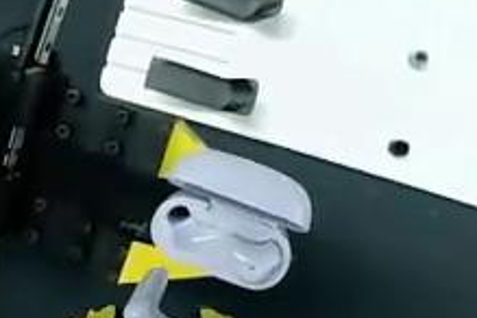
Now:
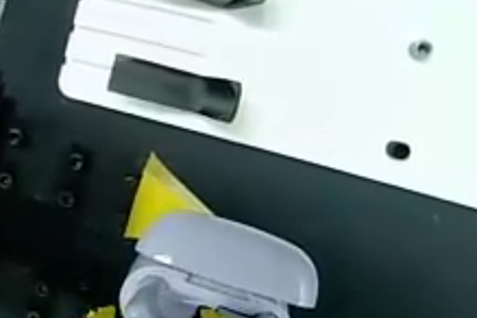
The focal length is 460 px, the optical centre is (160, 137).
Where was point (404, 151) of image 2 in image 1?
[403, 149]
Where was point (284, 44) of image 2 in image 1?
[297, 51]
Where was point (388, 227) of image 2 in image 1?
[390, 220]
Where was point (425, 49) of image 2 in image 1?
[422, 58]
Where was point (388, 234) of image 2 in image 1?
[390, 226]
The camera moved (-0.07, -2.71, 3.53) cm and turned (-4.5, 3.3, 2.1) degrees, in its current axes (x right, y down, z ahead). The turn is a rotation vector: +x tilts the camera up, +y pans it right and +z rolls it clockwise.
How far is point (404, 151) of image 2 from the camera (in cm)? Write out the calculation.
Same point in image 1: (403, 149)
Lens distortion: too large to triangulate
Estimated depth ≈ 23.7 cm
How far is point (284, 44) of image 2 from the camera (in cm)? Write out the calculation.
Same point in image 1: (297, 51)
Lens distortion: too large to triangulate
Estimated depth ≈ 24.8 cm
